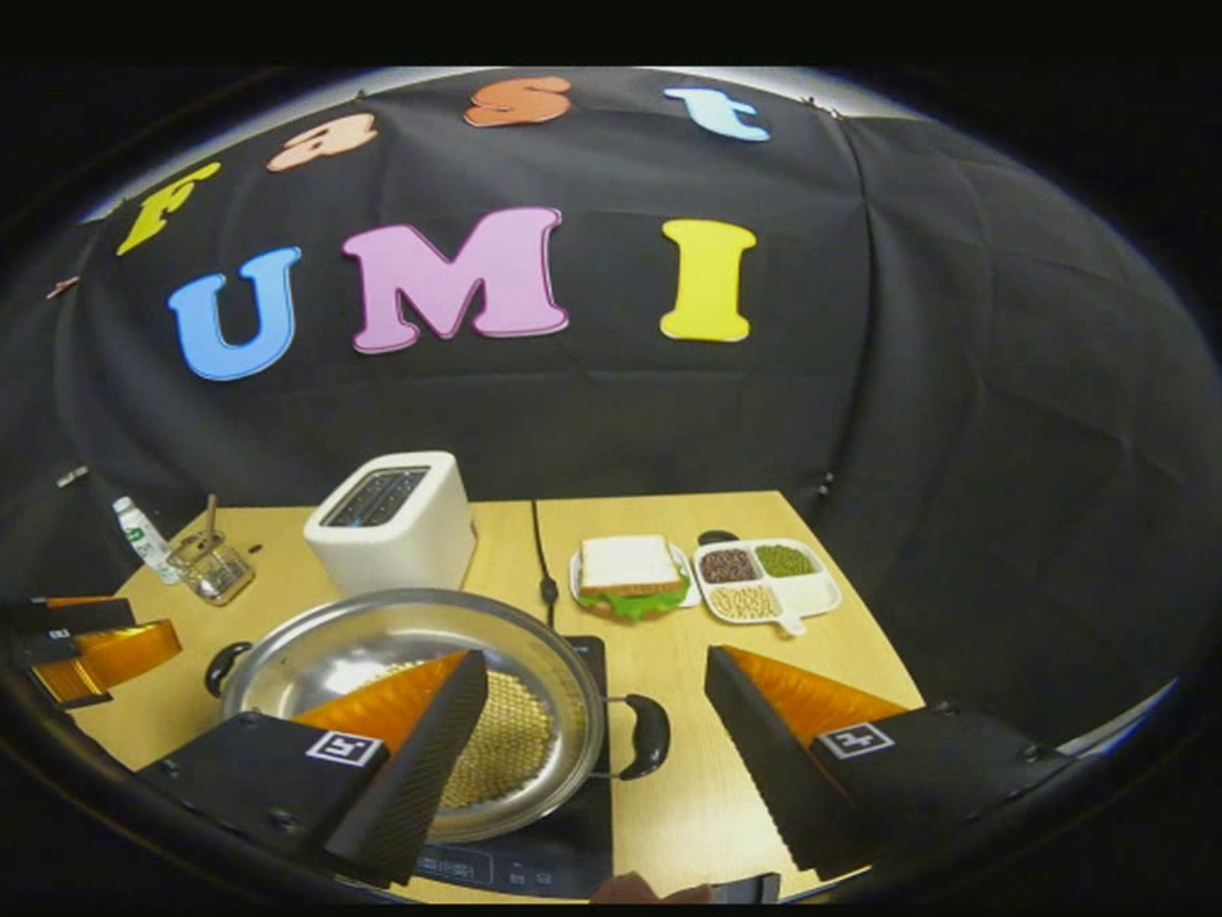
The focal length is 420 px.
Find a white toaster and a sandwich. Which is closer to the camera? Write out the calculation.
White toaster: pixel (390, 535), depth ≈ 33.4 cm
Sandwich: pixel (634, 583), depth ≈ 38.6 cm
Comparison: 33.4 < 38.6
Closer: white toaster
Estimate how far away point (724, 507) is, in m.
0.614
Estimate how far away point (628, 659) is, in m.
0.361
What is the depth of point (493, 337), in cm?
53.8
